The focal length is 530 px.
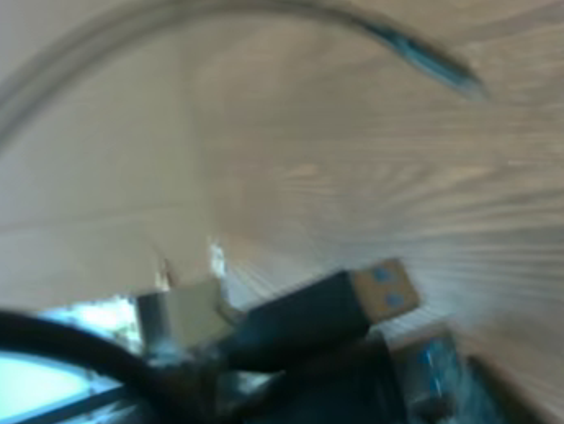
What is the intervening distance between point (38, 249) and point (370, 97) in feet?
2.120

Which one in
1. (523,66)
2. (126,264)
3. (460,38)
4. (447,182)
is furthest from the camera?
(126,264)

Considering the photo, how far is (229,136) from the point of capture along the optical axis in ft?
2.659

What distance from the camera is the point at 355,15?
0.448m

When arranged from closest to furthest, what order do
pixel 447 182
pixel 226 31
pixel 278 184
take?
1. pixel 447 182
2. pixel 278 184
3. pixel 226 31

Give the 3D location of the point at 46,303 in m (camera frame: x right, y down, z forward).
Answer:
(-0.367, 0.143, 0.896)

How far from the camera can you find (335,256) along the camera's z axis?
0.560 m

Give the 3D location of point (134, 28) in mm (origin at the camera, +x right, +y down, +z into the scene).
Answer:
(-240, -303, 893)

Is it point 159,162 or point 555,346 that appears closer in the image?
point 555,346

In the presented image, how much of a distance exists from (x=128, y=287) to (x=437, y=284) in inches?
25.91

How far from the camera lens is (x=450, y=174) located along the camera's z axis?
37.3cm

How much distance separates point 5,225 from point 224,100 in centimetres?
38.3

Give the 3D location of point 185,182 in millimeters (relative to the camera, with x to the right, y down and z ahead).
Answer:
(-166, -53, 960)

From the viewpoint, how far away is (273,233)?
714 mm

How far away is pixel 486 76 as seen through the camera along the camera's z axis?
324 mm

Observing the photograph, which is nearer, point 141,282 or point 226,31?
point 226,31

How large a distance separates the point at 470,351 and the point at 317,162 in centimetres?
25.5

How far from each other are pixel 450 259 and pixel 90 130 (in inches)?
26.81

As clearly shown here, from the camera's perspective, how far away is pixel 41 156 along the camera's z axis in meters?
0.868

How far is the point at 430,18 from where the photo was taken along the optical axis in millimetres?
361

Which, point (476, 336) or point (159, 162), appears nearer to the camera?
point (476, 336)

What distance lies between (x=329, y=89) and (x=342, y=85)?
0.026 metres

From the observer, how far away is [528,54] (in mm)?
291
